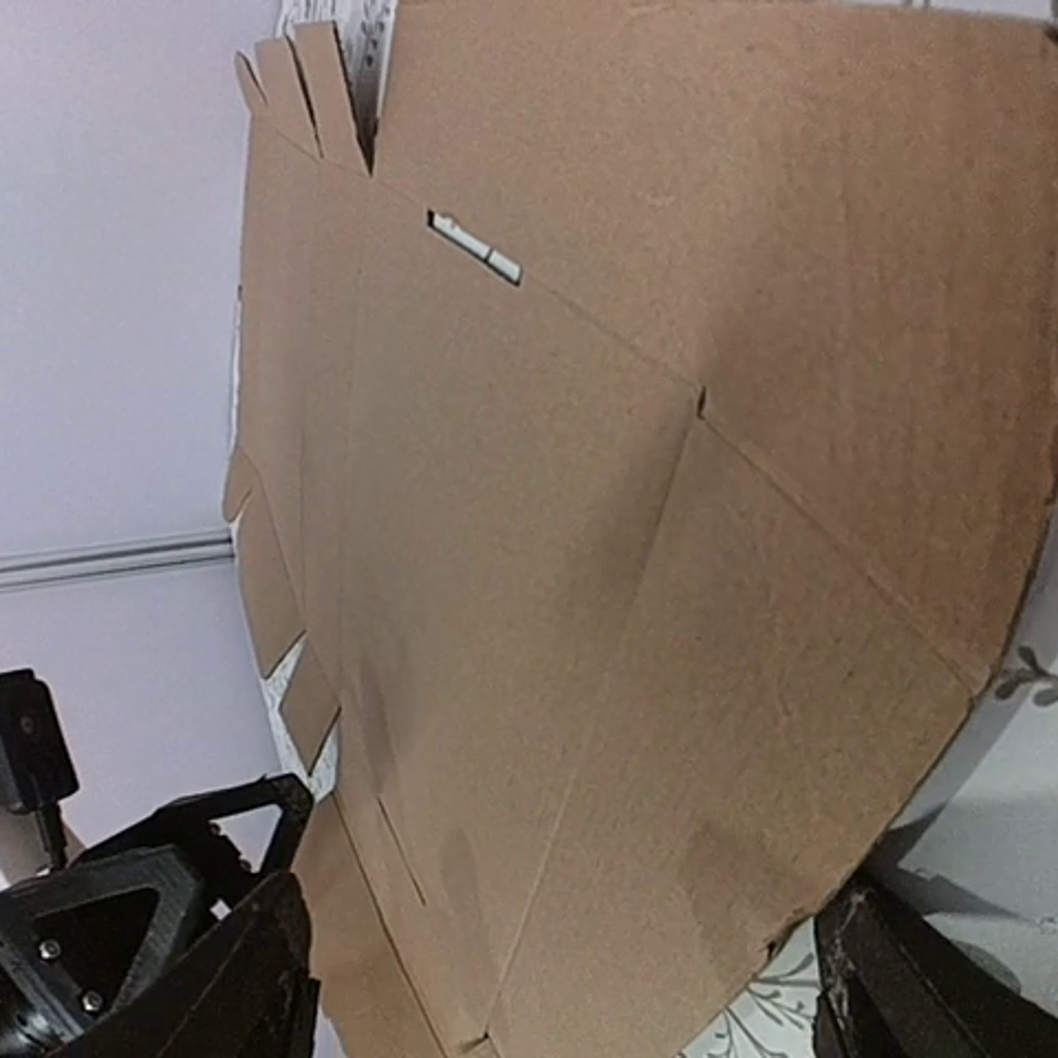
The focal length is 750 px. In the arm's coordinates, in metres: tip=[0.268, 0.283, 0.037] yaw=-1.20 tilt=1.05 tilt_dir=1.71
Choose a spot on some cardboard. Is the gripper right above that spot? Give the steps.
Cardboard: pixel (655, 402)
Going straight down, the gripper lands at: (735, 836)
Gap right in the image: about -0.025 m
Gap up in the image: about 0.065 m
Image right, in the arm's axes = (cos(yaw), sin(yaw)) = (cos(-1.20), sin(-1.20)) = (0.362, -0.932)
Image up, in the arm's axes = (-sin(yaw), cos(yaw)) = (0.932, 0.362)
Move = gap right * image right + gap up * image up = -0.025 * (0.362, -0.932) + 0.065 * (0.932, 0.362) = (0.052, 0.047) m
Goal = tip + move = (0.268, 0.283) + (0.052, 0.047) = (0.320, 0.330) m
Distance to move = sqrt(0.052^2 + 0.047^2) = 0.070 m
Lined up (within 0.02 m)? 0.070 >= 0.02, so no
